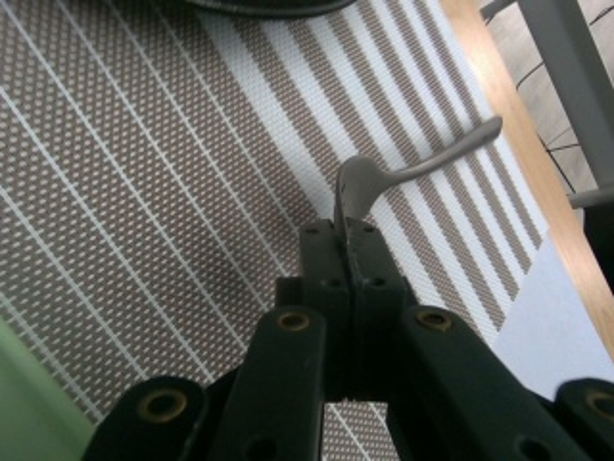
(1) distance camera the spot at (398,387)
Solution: 3.0 in
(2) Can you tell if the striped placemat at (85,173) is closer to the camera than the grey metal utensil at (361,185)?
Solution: yes
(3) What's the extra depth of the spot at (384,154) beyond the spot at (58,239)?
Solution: 3.0 in
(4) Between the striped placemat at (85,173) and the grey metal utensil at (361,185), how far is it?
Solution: 3.6 in
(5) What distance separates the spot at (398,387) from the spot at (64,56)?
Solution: 4.3 in
